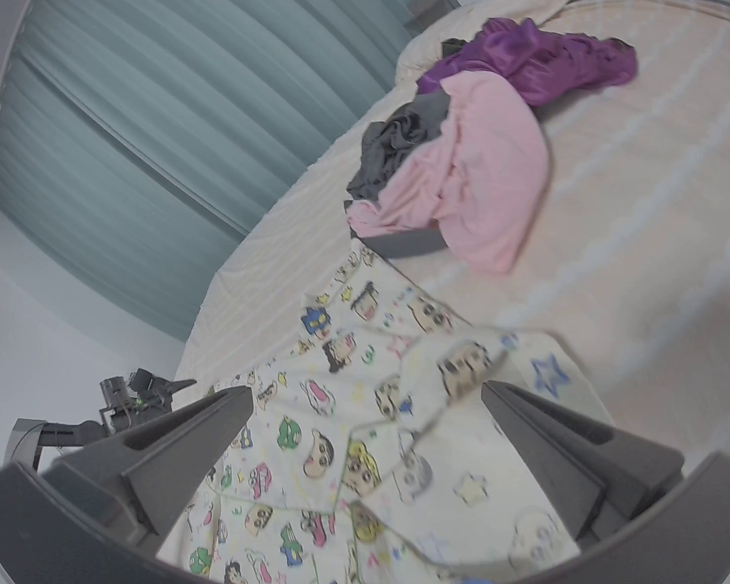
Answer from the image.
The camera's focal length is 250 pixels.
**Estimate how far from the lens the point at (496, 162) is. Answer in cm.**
21.3 centimeters

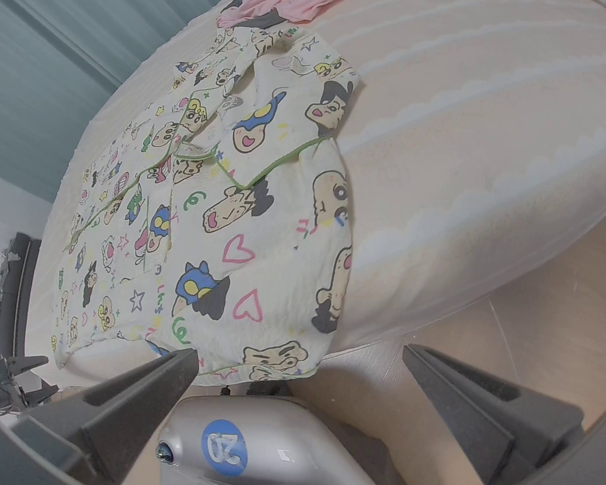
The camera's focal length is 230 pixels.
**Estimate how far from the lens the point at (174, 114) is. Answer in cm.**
29.5 centimeters

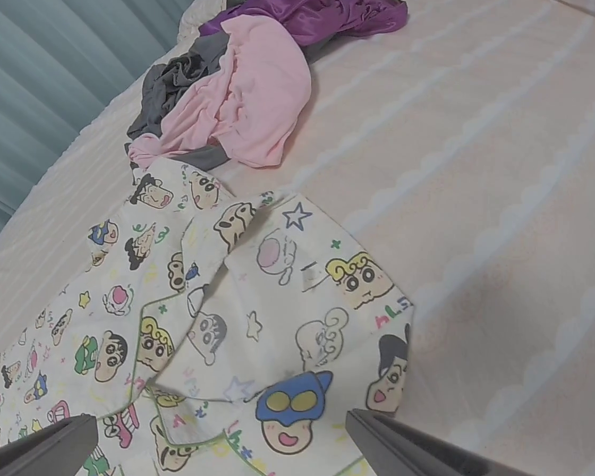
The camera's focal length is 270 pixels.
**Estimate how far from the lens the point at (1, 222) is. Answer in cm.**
97.9 centimeters

